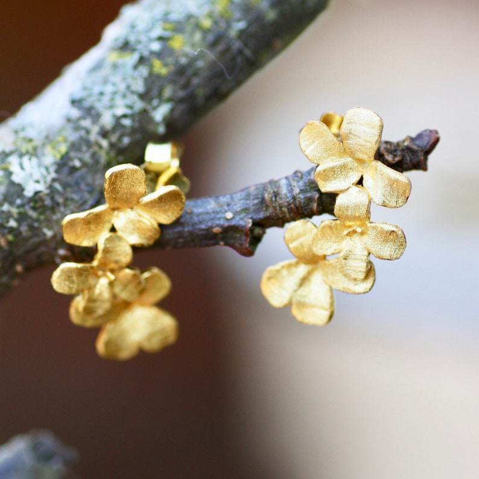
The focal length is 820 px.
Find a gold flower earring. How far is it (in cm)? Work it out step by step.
Location: (111, 262)
Opposite edges: (116, 358), (125, 164)
Apparent span = √((125 - 116)² + (358 - 164)²) = 194 px
True span ≈ 2.4 cm
Depth = focal length · true span / apparent span = 820 · 2.4 / 194 = 10.1 cm
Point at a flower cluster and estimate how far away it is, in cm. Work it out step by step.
Location: (351, 213)
Opposite edges: (313, 321), (369, 111)
Apparent span = √((369 - 313)² + (321 - 111)²) = 217 px
True span ≈ 2.5 cm
Depth = focal length · true span / apparent span = 820 · 2.5 / 217 = 9.4 cm
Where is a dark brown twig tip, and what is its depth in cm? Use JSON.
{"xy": [408, 151], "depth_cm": 9.6}
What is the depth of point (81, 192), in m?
0.112
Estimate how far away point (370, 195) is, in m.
0.093
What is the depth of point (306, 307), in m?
0.104
